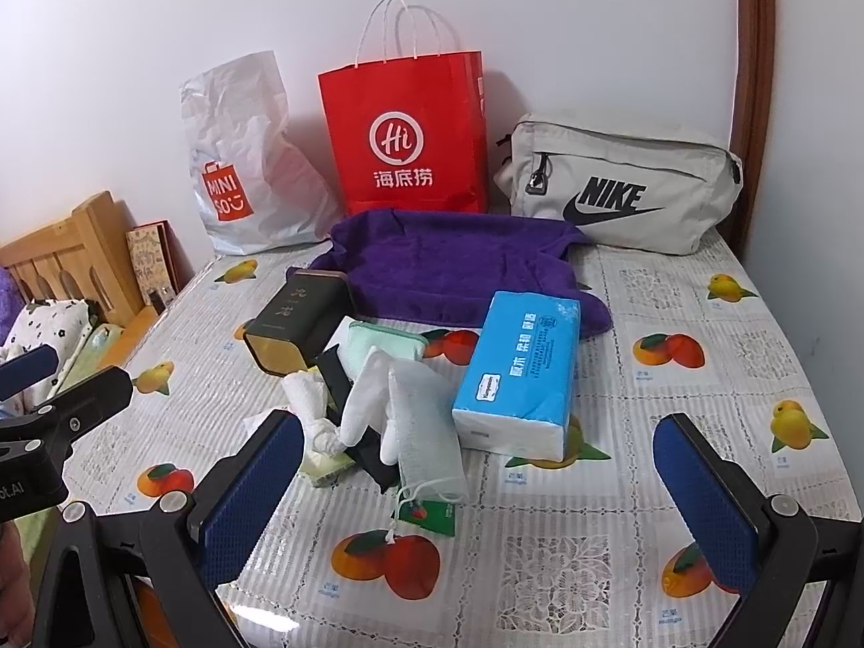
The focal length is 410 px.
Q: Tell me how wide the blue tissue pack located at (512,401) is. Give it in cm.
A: Somewhere near 9 cm.
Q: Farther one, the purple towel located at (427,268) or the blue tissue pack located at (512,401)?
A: The purple towel is further away.
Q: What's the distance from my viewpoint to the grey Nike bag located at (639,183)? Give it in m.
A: Close to 0.54 m.
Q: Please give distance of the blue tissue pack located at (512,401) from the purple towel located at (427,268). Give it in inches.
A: They're about 12 in apart.
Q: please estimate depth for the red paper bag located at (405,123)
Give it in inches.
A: It's about 22 in away.
